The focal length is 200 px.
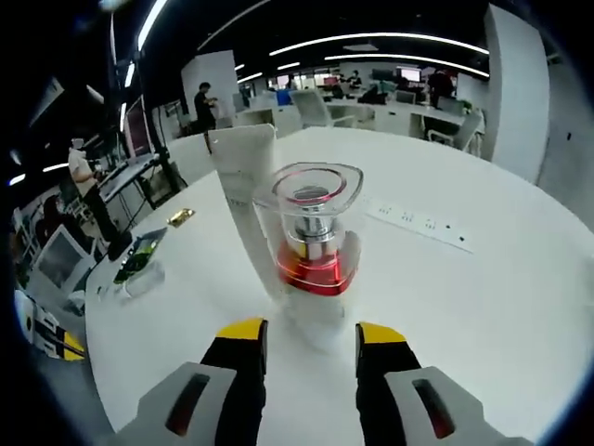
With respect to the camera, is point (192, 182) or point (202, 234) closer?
point (202, 234)

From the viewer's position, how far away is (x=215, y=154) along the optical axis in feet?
0.320

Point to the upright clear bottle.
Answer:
(316, 246)

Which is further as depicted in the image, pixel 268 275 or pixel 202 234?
pixel 202 234

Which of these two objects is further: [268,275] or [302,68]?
[302,68]

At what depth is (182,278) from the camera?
25.5 centimetres

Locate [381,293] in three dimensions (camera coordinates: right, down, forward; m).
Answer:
(0.084, 0.069, 0.208)

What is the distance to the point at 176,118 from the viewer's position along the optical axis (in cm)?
350.7

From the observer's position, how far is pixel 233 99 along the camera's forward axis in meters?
2.851

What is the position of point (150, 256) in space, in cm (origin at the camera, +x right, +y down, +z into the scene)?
(-31.9, 4.7, 29.8)

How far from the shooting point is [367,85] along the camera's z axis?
363.2 cm

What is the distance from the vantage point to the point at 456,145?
1212mm

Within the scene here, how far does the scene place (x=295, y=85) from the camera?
3.895 m

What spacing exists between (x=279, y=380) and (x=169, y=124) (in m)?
5.556

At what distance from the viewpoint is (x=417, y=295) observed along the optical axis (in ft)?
0.644

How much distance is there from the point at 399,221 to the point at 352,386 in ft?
0.819

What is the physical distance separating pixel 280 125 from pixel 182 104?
10.583 feet

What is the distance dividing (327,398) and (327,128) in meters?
0.968
